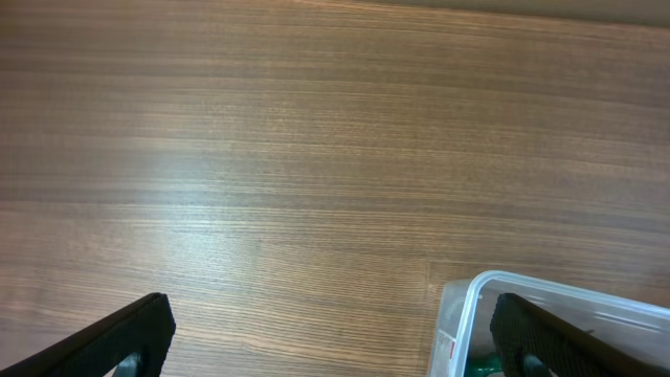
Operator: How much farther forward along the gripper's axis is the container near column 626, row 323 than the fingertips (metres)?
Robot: Close to 0.153 metres.
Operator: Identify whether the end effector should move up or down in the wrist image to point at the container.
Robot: Down in the wrist-cam view.
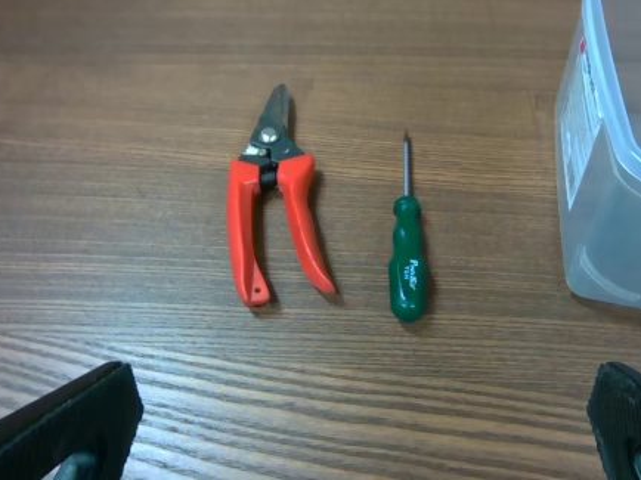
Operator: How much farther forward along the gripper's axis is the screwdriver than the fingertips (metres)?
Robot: Close to 0.130 metres.
